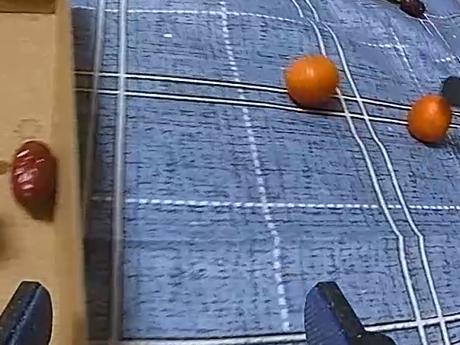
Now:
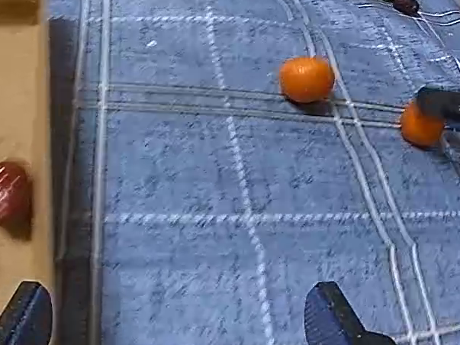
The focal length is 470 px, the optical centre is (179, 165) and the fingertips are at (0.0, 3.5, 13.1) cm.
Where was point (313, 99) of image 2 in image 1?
[323, 94]
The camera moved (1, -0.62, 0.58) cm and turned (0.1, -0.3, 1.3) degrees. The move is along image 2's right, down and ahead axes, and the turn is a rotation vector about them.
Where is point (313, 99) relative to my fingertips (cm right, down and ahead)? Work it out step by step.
In image 1: (323, 94)
Lens distortion: too large to triangulate
Estimated depth ≈ 26.7 cm
Right of the camera ≈ 7.9 cm
Down from the camera ≈ -3.9 cm
From the fingertips = (right, down, depth) - fingertips = (7.9, -3.9, 26.7) - (0.0, 3.5, 13.1) = (7.9, -7.4, 13.6) cm
Between the fingers? no
